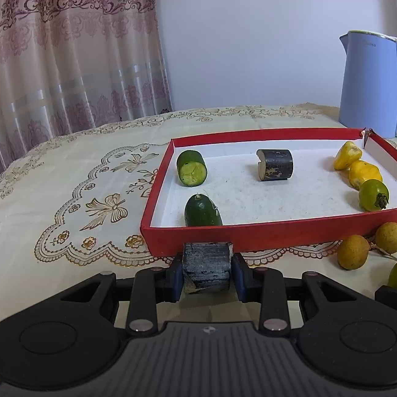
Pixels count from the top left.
In this picture, how far from the camera is the surface at x=70, y=273? -> About 177 millimeters from the camera.
i need the depth for the green tomato seen at x=374, y=195 -> About 172 millimeters.
Could you check which is nearer to the camera, the blue electric kettle seen at x=373, y=82 or the surface at x=141, y=70? -> The blue electric kettle seen at x=373, y=82, it seems.
The cream embroidered cloth seen at x=58, y=189 vs the surface at x=179, y=85, which is nearer the lens? -> The cream embroidered cloth seen at x=58, y=189.
Checking: how far is the surface at x=50, y=220 from my camera right now? -> Maybe 250 millimeters.
quick q: the surface at x=276, y=81 farther from cam than the surface at x=83, y=137? Return a boolean. -> true
what depth is the surface at x=346, y=219 at -> That's 148 millimeters.
